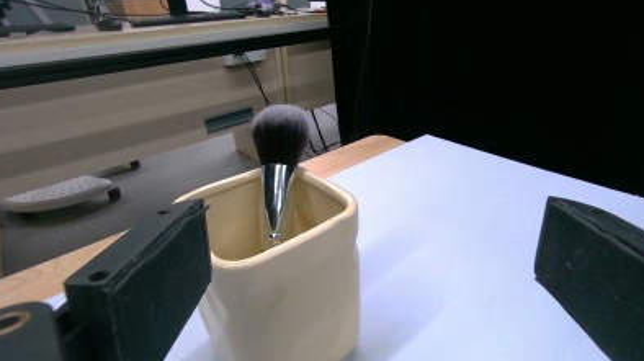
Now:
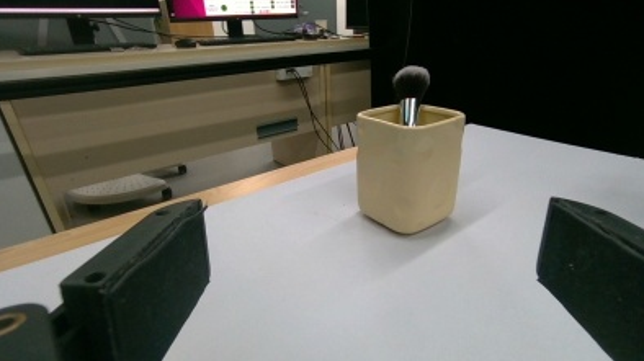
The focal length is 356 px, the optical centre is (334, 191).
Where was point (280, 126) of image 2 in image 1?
[232, 118]
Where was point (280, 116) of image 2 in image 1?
[232, 107]
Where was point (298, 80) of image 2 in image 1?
[248, 66]
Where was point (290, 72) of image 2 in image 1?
[238, 57]
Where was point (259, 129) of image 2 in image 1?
[207, 123]
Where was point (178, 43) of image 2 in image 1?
[99, 24]
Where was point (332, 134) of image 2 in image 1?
hidden
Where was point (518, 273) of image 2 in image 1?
out of view
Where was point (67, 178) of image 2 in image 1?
out of view
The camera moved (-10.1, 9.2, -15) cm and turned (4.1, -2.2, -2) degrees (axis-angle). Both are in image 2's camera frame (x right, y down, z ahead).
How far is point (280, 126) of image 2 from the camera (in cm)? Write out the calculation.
Same point in image 1: (232, 118)
Lens distortion: small
With the camera's turn undone = (232, 118) rotated by (-4.1, 2.2, 2) degrees = (250, 142)
Parallax in x = 250 − 280 = -30 px
Pixels from centre = 250 − 334 = -84 px
Depth = (focal length × move right − pixels from centre × move ahead) ÷ parallax = (356 × (-10.1) − (-84) × (-15)) ÷ (-30) = (-3595.6 − 1260) ÷ (-30) = -4855.6 ÷ (-30) = 161.9 cm
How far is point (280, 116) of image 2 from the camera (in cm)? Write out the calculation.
Same point in image 1: (232, 107)
Lens distortion: small
With the camera's turn undone = (232, 107) rotated by (-4.1, 2.2, 2) degrees = (250, 131)
Parallax in x = 250 − 280 = -30 px
Pixels from centre = 250 − 334 = -84 px
Depth = (focal length × move right − pixels from centre × move ahead) ÷ parallax = (356 × (-10.1) − (-84) × (-15)) ÷ (-30) = (-3595.6 − 1260) ÷ (-30) = -4855.6 ÷ (-30) = 161.9 cm
